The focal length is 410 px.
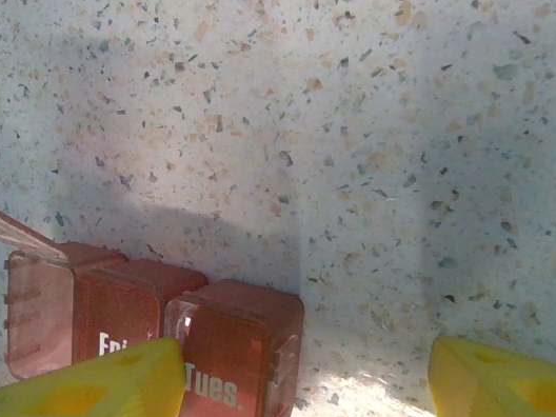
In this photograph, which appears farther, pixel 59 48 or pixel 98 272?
pixel 59 48

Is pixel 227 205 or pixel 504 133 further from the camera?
pixel 227 205

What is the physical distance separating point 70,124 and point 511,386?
139mm

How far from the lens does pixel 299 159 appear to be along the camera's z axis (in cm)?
10.4

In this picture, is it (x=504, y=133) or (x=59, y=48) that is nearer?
(x=504, y=133)

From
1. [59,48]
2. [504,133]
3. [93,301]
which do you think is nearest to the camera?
[504,133]

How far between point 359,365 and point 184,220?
0.203ft

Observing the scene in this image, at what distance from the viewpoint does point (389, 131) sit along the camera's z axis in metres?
0.095

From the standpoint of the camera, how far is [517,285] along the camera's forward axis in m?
0.086

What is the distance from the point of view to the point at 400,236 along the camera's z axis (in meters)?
0.096

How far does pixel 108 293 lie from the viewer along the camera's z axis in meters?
0.104

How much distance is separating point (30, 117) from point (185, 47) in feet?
0.217

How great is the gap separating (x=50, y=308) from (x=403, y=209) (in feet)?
0.319

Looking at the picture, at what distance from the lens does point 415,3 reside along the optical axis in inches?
3.54

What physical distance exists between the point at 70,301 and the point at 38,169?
0.056m

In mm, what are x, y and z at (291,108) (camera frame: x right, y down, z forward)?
(3, -25, 104)

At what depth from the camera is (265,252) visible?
4.35 inches

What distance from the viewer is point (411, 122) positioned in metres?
0.093

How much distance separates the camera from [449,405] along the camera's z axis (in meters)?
0.082

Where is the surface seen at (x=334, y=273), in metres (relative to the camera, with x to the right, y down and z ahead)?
(0.014, 0.016, 0.103)

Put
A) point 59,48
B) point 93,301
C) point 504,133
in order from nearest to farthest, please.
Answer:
1. point 504,133
2. point 93,301
3. point 59,48

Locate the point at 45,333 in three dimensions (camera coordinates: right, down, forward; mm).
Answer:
(-64, 34, 116)
